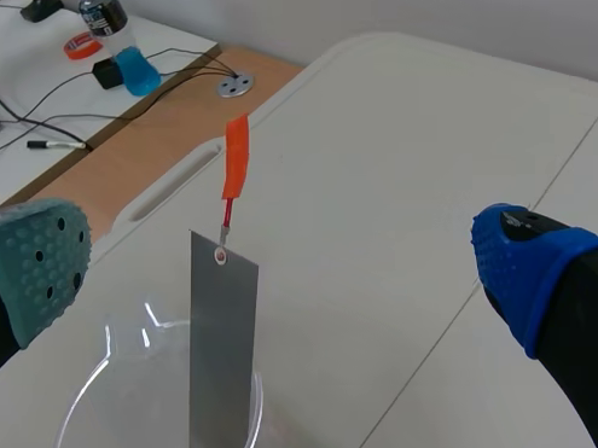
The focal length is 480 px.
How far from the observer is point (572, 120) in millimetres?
365

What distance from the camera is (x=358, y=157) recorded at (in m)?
0.399

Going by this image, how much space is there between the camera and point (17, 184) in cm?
86.5

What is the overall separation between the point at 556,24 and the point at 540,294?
53.6 centimetres

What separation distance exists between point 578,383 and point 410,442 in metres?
0.205

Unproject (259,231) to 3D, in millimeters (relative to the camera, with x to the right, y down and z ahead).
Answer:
(-31, 6, 377)

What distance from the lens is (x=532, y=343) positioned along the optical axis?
0.301ft

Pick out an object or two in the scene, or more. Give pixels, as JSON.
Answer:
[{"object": "orange handle", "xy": [236, 169]}]

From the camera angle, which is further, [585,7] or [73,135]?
[73,135]

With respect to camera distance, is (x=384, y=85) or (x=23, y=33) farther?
(x=23, y=33)

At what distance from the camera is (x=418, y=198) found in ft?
1.176

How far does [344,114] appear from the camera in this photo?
43.6 cm

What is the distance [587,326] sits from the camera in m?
0.077

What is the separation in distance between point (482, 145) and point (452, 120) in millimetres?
40

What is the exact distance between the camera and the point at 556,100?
0.382 metres

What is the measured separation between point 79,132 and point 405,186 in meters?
0.760

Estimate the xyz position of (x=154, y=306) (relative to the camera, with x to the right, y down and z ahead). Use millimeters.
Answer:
(-107, 61, 357)
